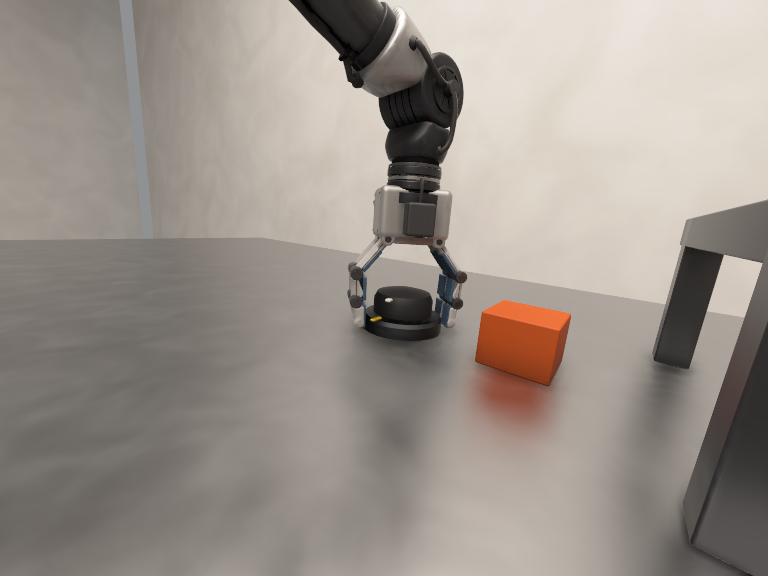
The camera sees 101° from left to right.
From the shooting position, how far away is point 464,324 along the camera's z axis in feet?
1.444

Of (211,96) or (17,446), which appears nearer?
(17,446)

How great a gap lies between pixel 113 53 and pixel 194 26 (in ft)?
6.664

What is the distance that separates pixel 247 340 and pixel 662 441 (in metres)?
0.364

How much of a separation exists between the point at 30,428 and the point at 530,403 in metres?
0.338

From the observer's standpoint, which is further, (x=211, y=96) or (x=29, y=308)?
(x=211, y=96)

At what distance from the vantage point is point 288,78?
6.644ft

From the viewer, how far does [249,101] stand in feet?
7.582

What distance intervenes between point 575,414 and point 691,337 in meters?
0.206

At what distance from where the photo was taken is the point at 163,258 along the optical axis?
78.7 cm

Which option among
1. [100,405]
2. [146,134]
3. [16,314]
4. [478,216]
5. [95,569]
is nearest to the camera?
[95,569]

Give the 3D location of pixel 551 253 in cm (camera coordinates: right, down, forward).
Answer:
(66.2, -13.6, 124.3)

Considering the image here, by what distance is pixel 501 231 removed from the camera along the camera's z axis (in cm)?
134.8

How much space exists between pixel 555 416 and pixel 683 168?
3.932 feet

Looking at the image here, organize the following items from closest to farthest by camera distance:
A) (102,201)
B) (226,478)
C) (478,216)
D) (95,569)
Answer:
(95,569)
(226,478)
(478,216)
(102,201)

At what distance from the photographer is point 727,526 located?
13.7 cm

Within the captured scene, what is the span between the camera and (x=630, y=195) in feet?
3.522

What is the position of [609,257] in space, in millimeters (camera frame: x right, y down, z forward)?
(811, -110, 1132)

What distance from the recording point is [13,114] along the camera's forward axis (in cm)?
322.7

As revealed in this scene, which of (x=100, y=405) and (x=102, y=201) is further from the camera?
(x=102, y=201)

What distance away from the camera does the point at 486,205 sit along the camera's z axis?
1372 millimetres

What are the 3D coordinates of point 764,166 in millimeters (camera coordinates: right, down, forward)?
(1074, -343, 888)

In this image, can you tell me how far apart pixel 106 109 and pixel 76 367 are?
5147mm
